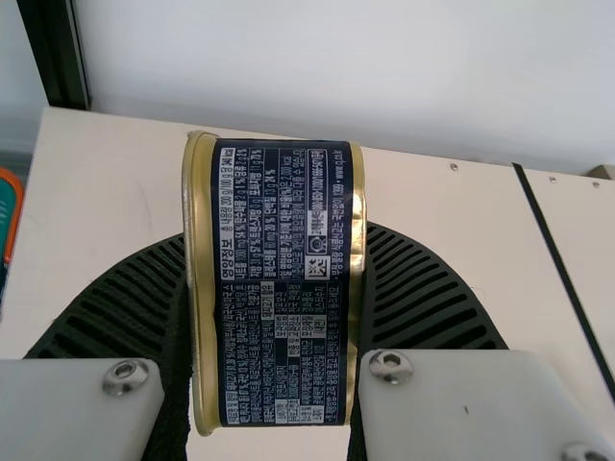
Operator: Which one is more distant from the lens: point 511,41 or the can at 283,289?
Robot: Point 511,41 is further.
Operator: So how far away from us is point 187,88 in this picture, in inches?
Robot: Depth: 20.6 in.
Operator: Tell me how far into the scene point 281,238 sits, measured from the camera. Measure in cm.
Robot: 9.9 cm.
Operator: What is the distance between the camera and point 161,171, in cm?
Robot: Looks like 46.6 cm.
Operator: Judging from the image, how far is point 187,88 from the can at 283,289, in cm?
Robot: It comes to 49.9 cm.
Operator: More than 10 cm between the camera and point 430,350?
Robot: No.
